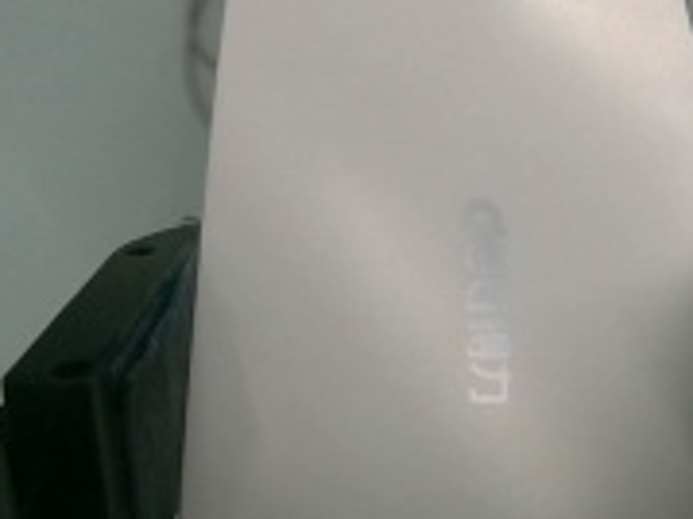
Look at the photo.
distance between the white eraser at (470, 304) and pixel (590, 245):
1.5 centimeters
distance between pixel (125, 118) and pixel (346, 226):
10.4 centimeters
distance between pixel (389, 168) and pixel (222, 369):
2.8 centimeters
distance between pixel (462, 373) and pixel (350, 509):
1.8 centimeters
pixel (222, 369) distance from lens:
8.8 centimeters
